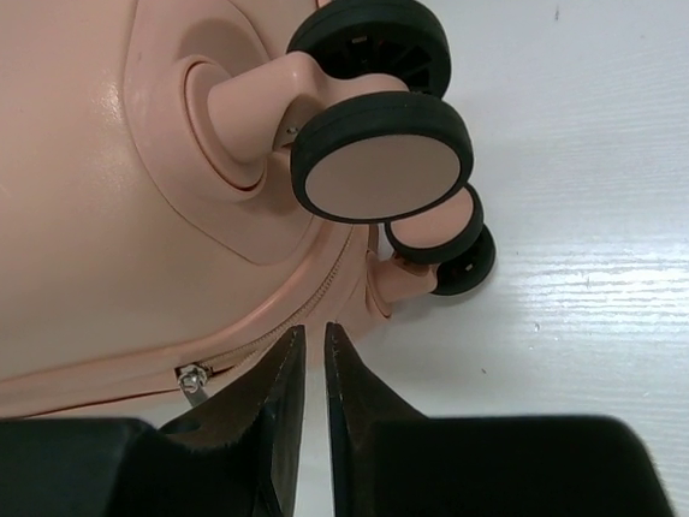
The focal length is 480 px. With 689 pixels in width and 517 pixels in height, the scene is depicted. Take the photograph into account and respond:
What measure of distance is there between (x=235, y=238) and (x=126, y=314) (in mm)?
46

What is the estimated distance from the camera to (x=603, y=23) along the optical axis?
0.315m

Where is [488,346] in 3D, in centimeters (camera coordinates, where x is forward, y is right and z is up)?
(27.3, 8.3, -5.1)

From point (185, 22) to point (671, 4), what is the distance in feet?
1.008

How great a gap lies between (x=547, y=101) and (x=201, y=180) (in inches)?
10.05

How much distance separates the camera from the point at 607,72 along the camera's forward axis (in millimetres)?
302

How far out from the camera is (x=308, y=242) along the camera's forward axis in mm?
187

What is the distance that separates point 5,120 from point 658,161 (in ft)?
1.011

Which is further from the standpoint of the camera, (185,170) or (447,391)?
(447,391)

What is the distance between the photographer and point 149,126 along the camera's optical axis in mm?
135

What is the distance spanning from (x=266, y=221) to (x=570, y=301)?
0.185 m

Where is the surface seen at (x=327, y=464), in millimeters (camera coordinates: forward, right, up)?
(288, -10, -127)

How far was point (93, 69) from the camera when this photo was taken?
13.9 cm

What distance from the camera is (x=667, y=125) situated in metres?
0.276

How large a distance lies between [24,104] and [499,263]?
0.801 feet

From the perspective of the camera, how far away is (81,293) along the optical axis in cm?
15.0

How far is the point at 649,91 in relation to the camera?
28.7cm

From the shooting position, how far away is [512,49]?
0.333 m

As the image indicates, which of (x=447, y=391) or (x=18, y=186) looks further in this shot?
(x=447, y=391)

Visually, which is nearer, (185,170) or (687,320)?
(185,170)

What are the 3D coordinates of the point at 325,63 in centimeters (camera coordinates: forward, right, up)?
(14.6, -0.6, 5.9)
